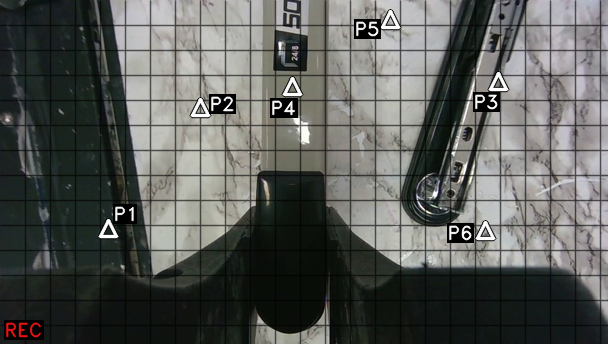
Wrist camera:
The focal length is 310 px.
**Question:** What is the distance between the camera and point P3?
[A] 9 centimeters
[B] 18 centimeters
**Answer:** B

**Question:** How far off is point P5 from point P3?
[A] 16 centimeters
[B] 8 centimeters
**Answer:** B

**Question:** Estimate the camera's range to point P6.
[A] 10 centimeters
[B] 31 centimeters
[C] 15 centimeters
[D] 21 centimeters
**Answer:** D

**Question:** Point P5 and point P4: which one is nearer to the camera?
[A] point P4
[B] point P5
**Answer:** A

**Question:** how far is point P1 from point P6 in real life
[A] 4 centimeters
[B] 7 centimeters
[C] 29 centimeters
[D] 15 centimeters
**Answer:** C

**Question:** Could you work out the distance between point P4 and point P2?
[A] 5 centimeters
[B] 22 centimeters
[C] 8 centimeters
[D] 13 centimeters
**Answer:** D

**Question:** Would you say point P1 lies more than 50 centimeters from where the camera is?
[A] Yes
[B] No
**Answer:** B

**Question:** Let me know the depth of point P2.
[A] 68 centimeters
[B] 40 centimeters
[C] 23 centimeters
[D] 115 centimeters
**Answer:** C

